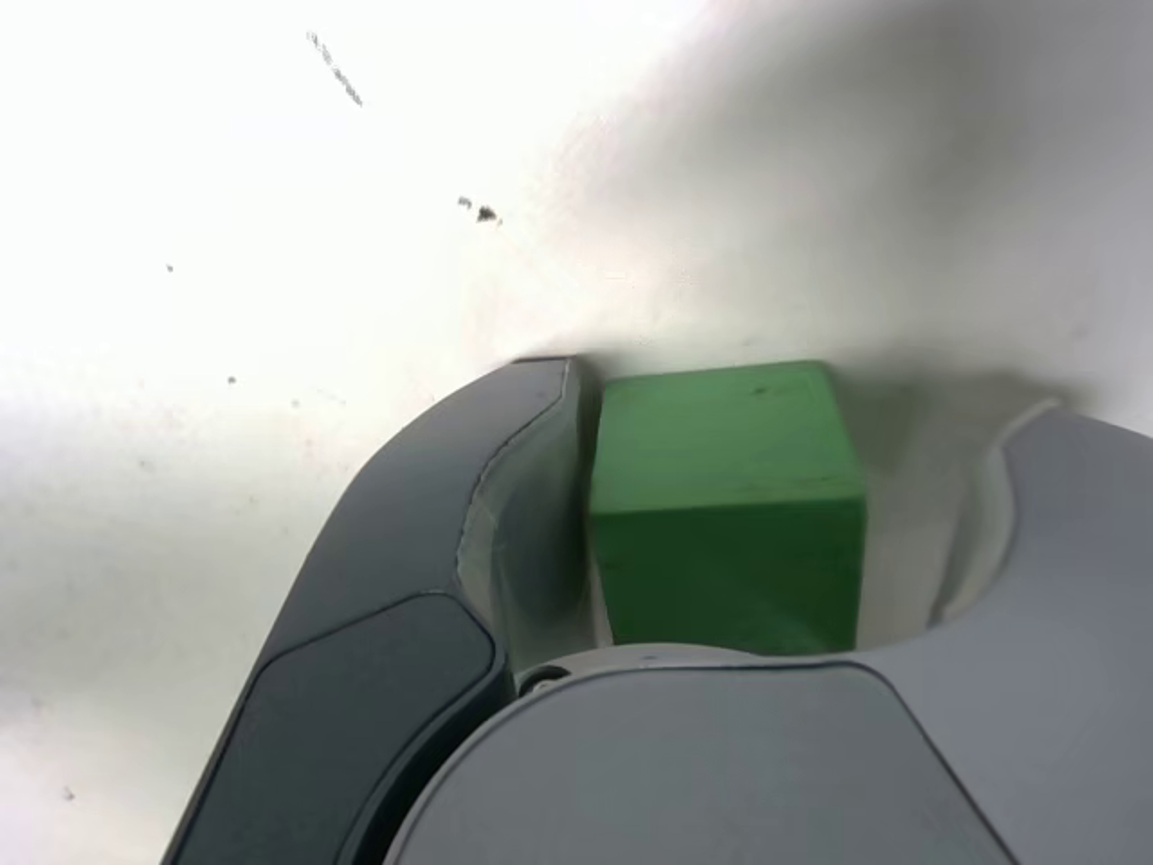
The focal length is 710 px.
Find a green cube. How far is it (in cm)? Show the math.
Pixel: (726, 473)
Opposite edges: (591, 508), (865, 508)
Apparent size = 865 - 591 = 274 px
Real size ~ 3.9 cm
Distance from the camera = focal length * real size / apparent size = 710 * 3.9 / 274 = 10.1 cm
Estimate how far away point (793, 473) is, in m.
0.103
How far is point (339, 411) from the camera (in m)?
0.147
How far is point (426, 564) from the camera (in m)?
0.078
